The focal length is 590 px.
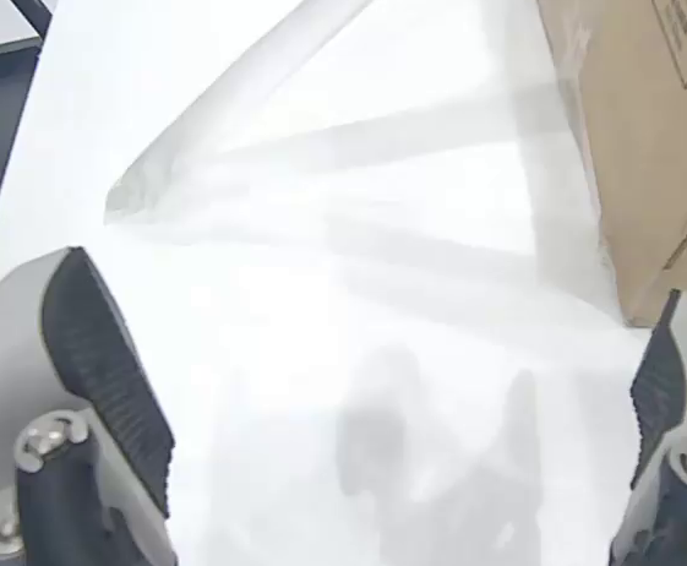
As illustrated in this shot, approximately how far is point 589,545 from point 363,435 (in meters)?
0.088

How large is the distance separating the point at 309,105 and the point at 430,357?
14.5cm

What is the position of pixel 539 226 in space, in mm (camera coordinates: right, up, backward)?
(84, 24, -245)

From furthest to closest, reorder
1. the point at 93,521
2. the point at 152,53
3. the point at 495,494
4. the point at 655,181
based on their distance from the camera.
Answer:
the point at 152,53 → the point at 495,494 → the point at 655,181 → the point at 93,521

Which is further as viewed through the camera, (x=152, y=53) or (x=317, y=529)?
(x=152, y=53)

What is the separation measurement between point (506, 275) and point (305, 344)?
0.088 m

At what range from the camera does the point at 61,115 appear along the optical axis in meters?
0.325

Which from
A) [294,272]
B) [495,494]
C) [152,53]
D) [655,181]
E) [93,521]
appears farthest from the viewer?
[152,53]

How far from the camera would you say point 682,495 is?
0.079 m

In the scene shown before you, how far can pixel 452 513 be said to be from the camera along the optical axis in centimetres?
20.8

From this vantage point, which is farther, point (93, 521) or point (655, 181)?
point (655, 181)

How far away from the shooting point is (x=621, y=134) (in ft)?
0.632

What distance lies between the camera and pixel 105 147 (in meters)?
0.309

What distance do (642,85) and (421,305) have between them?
11.5cm

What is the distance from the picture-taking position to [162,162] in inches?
10.60

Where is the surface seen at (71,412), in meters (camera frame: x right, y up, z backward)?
(-0.038, -0.018, -0.084)

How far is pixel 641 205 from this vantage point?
185 millimetres

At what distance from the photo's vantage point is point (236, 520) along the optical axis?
221 millimetres

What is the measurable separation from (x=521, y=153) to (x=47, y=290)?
0.215 meters

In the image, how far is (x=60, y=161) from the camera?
1.022 feet

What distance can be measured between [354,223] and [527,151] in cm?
8.5

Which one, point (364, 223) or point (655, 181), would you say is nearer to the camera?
point (655, 181)

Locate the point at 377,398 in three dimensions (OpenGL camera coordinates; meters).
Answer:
(0.014, -0.045, -0.230)
